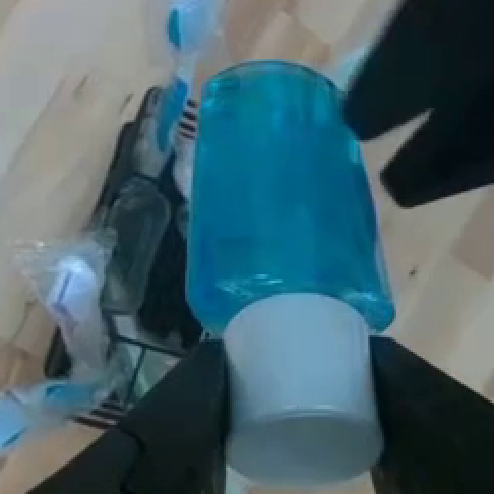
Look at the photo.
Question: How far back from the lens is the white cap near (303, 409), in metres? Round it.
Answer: ~0.09 metres

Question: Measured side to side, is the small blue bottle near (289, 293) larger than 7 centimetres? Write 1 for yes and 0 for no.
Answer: 0

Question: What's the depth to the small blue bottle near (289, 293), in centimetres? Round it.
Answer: ~10 centimetres

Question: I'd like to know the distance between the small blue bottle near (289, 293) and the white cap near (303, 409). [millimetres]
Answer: ~19 millimetres

